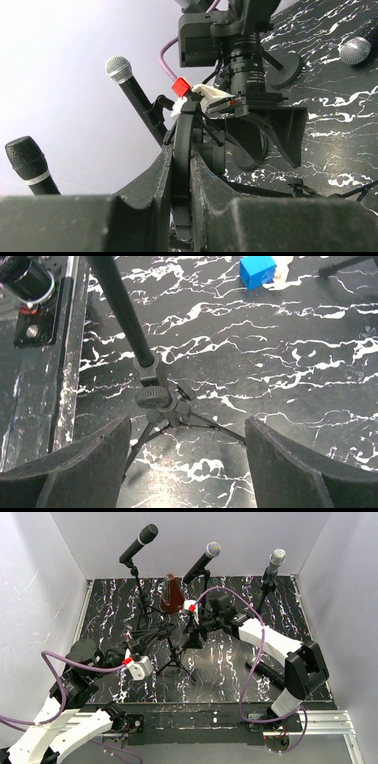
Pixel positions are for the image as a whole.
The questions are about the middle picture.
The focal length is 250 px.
(1) If the gripper moves 1 cm in the direction it points, is it still short of the tripod stand at (156, 396), or not? (yes/no)
Solution: Yes.
(2) Does the end effector need a leftward or rightward shift to align with the tripod stand at (156, 396)?
Solution: Left.
